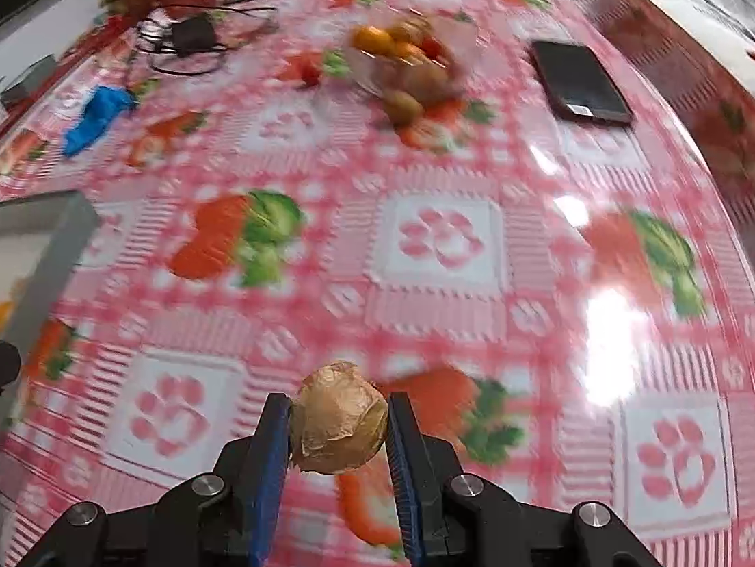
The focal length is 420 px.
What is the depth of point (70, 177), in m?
0.361
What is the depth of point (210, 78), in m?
0.418
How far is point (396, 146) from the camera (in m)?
0.288
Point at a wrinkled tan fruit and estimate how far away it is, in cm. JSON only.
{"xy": [340, 418], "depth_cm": 9.9}
